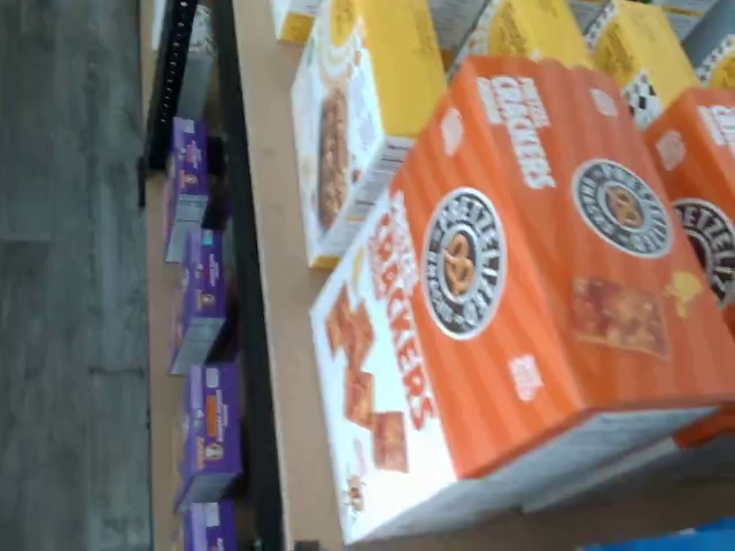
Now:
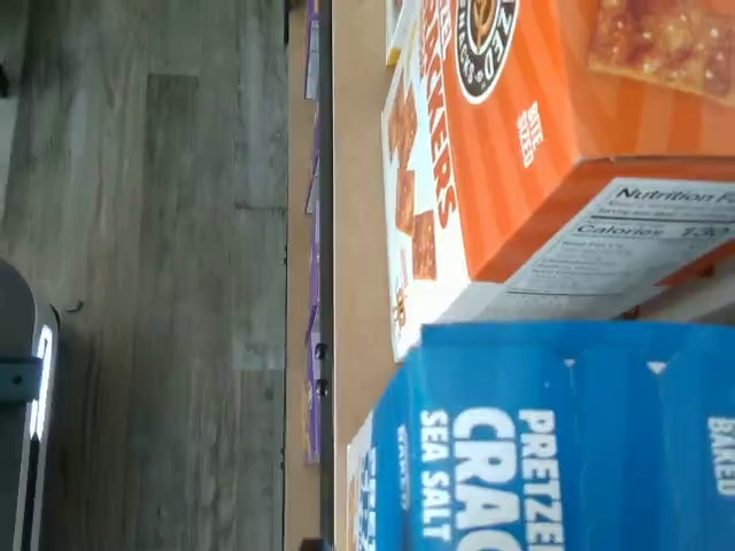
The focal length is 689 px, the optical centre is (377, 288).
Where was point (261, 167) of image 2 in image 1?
[117, 329]
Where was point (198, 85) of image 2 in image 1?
[48, 251]
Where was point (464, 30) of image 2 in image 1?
[435, 279]
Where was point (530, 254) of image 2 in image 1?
[516, 460]
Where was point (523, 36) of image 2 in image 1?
[510, 304]
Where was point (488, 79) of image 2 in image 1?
[471, 325]
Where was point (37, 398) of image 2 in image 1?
out of view
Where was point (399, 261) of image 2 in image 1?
[351, 449]
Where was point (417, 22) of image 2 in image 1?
[364, 251]
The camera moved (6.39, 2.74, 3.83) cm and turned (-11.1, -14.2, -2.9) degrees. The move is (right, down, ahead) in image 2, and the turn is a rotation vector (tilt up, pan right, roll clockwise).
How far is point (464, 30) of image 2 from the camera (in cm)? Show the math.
Same point in image 1: (435, 279)
Lens distortion: small
With the camera's turn undone = (435, 279) rotated by (11.1, 14.2, 2.9) degrees = (622, 146)
Parallax in x = 622 - 464 = 158 px
Pixels from centre = 622 - 377 = 245 px
Depth = (focal length × move right - pixels from centre × move ahead) / parallax = (689 × 6.39 - 245 × 3.83) / 158 = (4402.71 - 938.35) / 158 = 3464.36 / 158 = 21.9 cm
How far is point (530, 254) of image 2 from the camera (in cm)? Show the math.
Same point in image 1: (516, 460)
Lens distortion: small
With the camera's turn undone = (516, 460) rotated by (11.1, 14.2, 2.9) degrees = (694, 342)
Parallax in x = 694 - 530 = 164 px
Pixels from centre = 694 - 377 = 317 px
Depth = (focal length × move right - pixels from centre × move ahead) / parallax = (689 × 6.39 - 317 × 3.83) / 164 = (4402.71 - 1214.11) / 164 = 3188.6 / 164 = 19.4 cm
